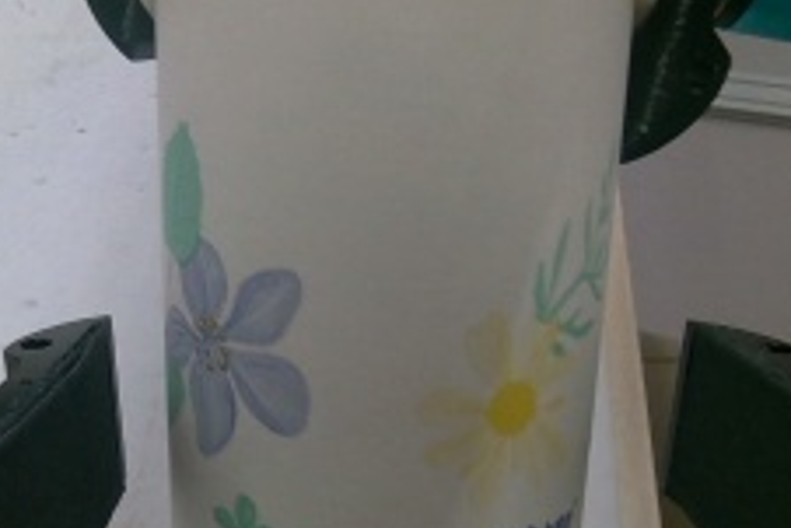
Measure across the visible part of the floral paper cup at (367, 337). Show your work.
Real size: about 5.1 cm
Edge pixels: (166, 337), (600, 337)
Size in pixels = 600 - 166 = 434 px
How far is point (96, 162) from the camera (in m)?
0.290
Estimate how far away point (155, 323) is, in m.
0.255
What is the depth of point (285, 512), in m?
0.085
